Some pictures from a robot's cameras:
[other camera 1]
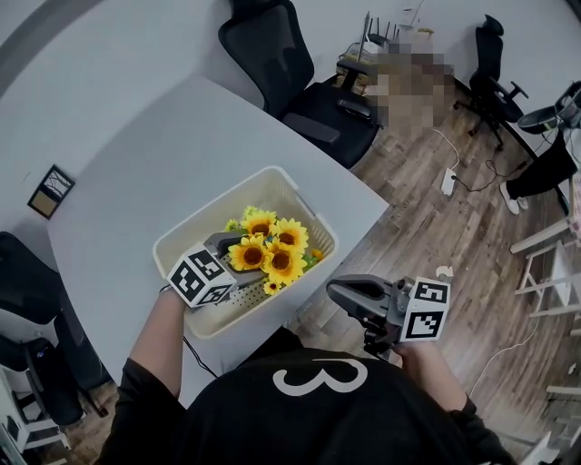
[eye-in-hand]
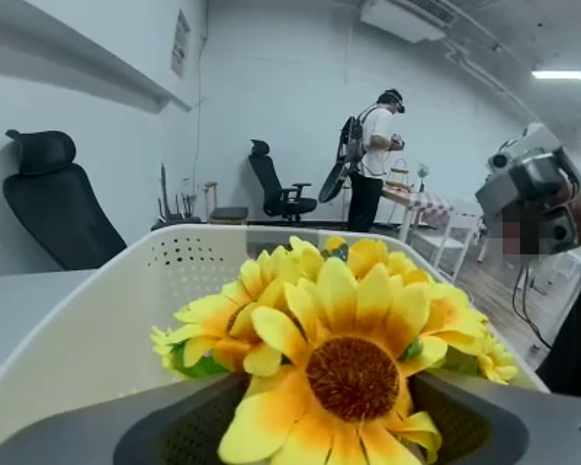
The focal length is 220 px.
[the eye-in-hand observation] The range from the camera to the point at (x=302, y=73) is 2.38 m.
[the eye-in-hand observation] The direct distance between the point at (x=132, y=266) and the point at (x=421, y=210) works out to 1.88 m.
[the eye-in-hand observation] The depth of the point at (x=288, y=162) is 2.73 m.
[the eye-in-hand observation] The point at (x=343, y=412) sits 0.07 m from the camera.
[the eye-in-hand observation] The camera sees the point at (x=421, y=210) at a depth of 1.60 m.
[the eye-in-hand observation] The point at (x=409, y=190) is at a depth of 2.07 m.
